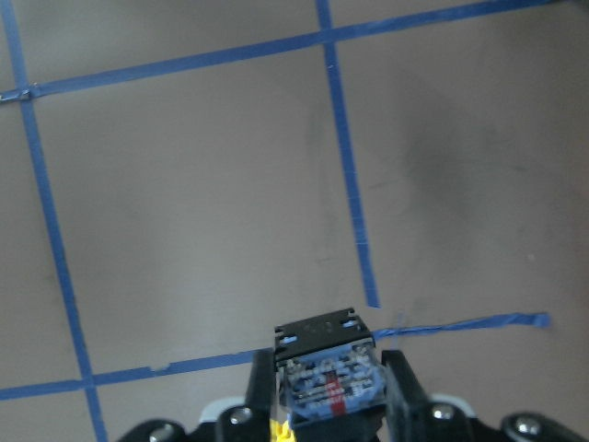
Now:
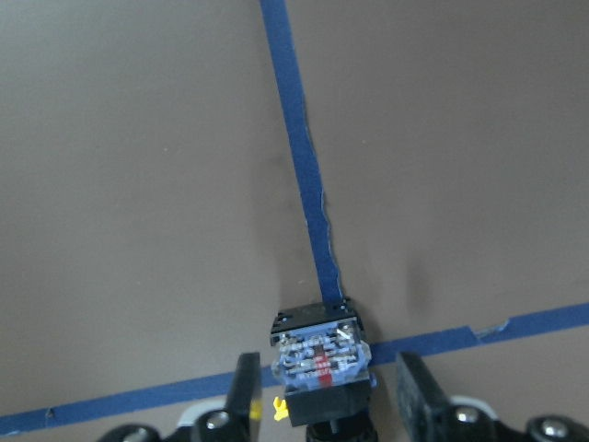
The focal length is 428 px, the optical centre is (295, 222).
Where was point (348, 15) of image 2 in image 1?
[84, 209]
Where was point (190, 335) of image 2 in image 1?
[6, 364]
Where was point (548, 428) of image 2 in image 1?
on the gripper
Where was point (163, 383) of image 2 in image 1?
out of view
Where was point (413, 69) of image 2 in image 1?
[117, 237]
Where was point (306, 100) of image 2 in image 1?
[64, 249]
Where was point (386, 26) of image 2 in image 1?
[103, 215]
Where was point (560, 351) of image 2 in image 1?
[194, 380]
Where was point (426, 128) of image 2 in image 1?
[124, 265]
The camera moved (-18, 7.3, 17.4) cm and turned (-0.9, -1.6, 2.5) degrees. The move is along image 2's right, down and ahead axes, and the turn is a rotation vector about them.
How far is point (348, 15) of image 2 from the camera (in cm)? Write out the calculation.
Same point in image 1: (84, 209)
Lens distortion: small
Corrected for the turn = (84, 209) rotated by (0.9, 1.6, -2.5) degrees = (98, 211)
Disparity in x = 98 - 348 = -250 px
Pixels from centre = 98 - 295 = -197 px
Depth = (focal length × move right - pixels from centre × move ahead) / disparity = (428 × (-18) - (-197) × 17.4) / (-250) = (-7704 - (-3427.8)) / (-250) = -4276.2 / (-250) = 17.1 cm
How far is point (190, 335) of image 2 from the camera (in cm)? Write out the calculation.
Same point in image 1: (6, 364)
Lens distortion: small
Corrected for the turn = (6, 364) rotated by (0.9, 1.6, -2.5) degrees = (31, 366)
Disparity in x = 31 - 190 = -159 px
Pixels from centre = 31 - 295 = -264 px
Depth = (focal length × move right - pixels from centre × move ahead) / disparity = (428 × (-18) - (-264) × 17.4) / (-159) = (-7704 - (-4593.6)) / (-159) = -3110.4 / (-159) = 19.6 cm
